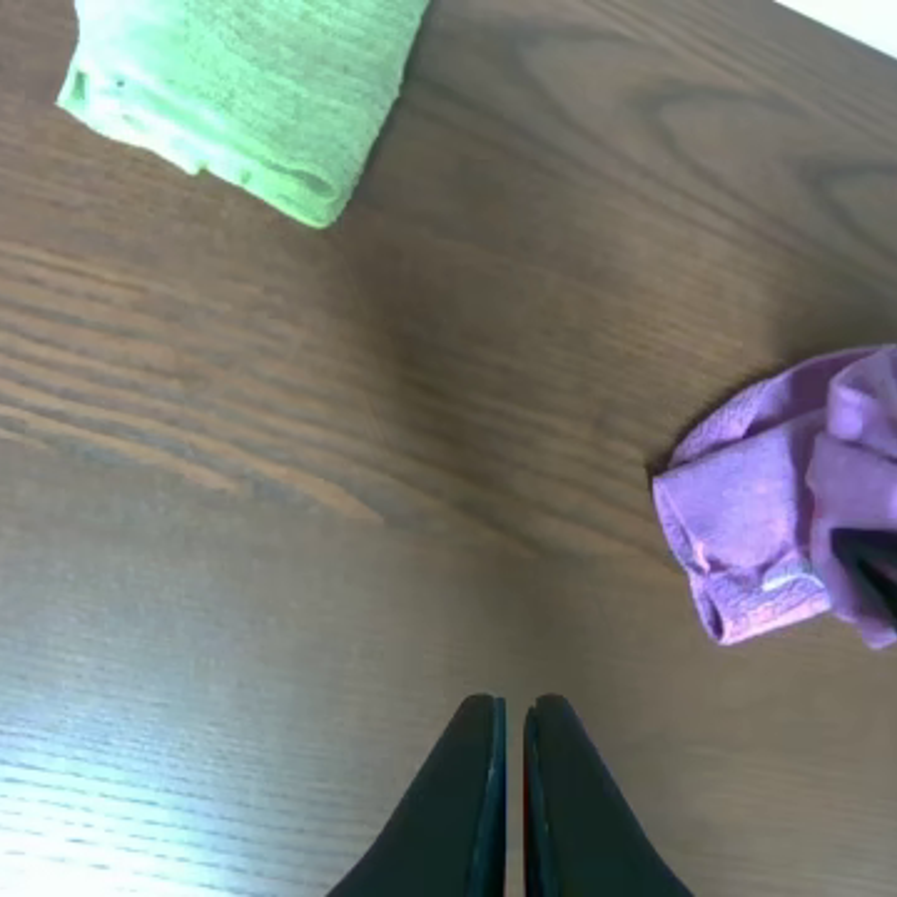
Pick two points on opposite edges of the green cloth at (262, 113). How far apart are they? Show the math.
Physical size ≈ 13.2 cm
Edges: (71, 113), (387, 113)
Apparent size = 387 - 71 = 316 px
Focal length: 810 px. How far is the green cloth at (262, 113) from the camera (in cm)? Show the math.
Distance from the camera = focal length · physical size / apparent size = 810 · 13.2 / 316 = 33.8 cm
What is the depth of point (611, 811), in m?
0.065
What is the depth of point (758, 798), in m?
0.404
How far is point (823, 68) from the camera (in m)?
0.484
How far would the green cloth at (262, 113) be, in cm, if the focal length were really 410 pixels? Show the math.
Distance from the camera = focal length · physical size / apparent size = 410 · 13.2 / 316 = 17.1 cm
